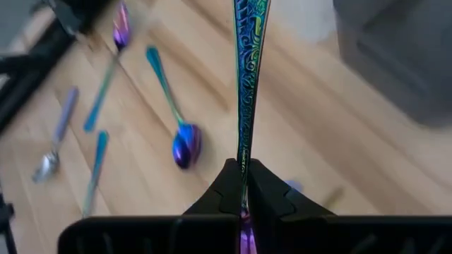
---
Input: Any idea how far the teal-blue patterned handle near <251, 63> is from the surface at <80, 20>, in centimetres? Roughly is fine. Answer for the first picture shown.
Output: About 43cm
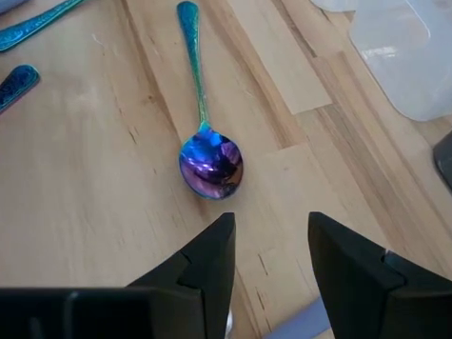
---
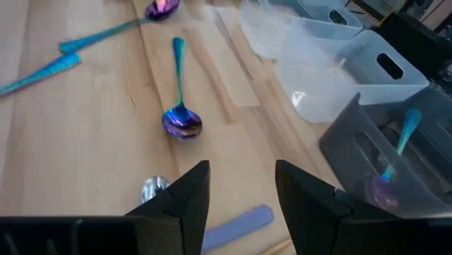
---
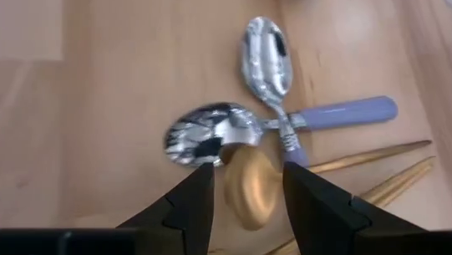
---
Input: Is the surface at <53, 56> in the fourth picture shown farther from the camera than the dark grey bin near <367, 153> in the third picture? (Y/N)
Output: N
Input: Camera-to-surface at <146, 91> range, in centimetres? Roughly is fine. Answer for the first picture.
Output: About 33cm
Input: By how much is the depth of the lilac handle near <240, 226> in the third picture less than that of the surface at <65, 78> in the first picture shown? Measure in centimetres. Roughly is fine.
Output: 21cm
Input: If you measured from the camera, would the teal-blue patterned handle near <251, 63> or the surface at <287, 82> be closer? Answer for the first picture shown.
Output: The teal-blue patterned handle near <251, 63>
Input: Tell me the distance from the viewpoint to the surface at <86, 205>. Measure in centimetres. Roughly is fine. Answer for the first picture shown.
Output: About 33cm
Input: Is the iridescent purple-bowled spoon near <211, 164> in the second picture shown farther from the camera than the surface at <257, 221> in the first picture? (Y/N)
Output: Y
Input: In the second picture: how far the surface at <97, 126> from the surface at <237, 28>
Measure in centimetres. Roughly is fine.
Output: About 15cm
